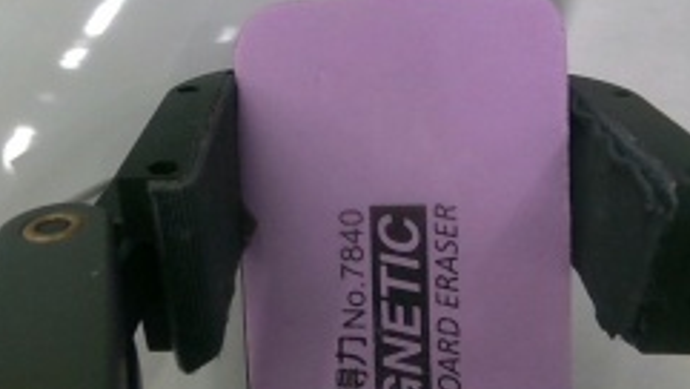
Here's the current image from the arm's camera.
**What's the depth of the spot at (x=110, y=130) in this frame?**
approximately 20.7 cm

**the depth at the spot at (x=639, y=75)?**
approximately 17.6 cm

**Estimate the distance between the camera and the purple eraser at (x=405, y=267).**
approximately 9.4 cm

**What is the distance between the camera and the spot at (x=679, y=296)?**
approximately 7.8 cm

**Camera distance of the spot at (x=322, y=155)?**
approximately 9.4 cm

**Estimate the extra distance from the camera to the spot at (x=582, y=52) compared with the spot at (x=491, y=204).**
approximately 9.0 cm

**Work out how far the spot at (x=156, y=84) is from the camera's viewpoint.**
approximately 20.9 cm

